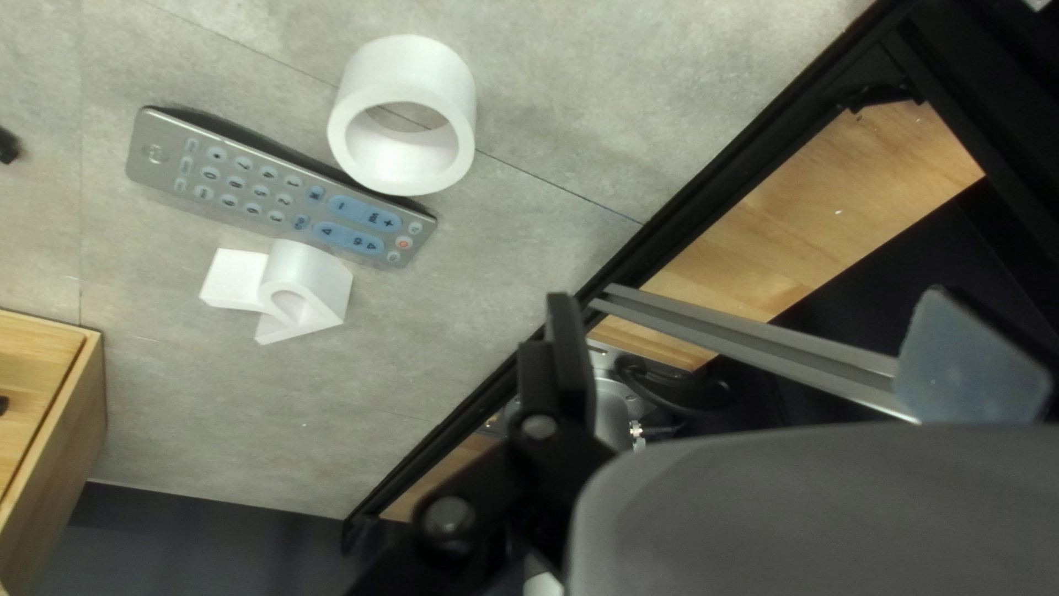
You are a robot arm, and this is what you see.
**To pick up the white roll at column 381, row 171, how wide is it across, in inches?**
about 2.5in

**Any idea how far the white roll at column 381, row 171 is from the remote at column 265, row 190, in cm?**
about 6.8cm

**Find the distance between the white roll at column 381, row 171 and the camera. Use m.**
about 0.288m

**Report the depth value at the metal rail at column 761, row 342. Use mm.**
about 280mm

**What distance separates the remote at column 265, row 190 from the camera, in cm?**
about 30.8cm

